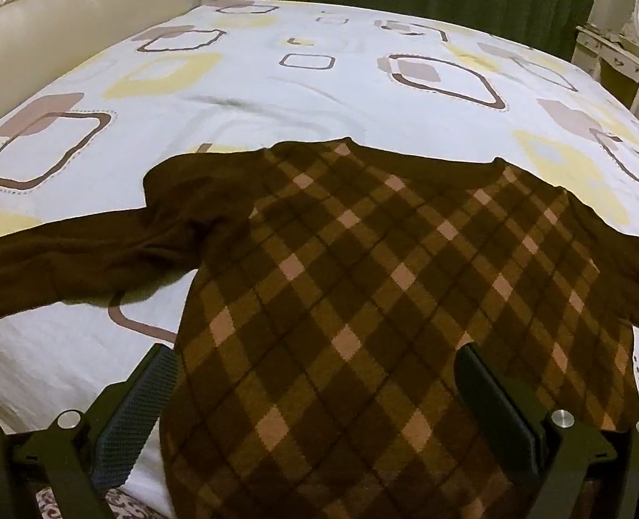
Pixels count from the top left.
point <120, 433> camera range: 0.066m.
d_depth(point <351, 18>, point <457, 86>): 0.444m.
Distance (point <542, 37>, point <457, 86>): 2.765m.
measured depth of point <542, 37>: 2.047m.
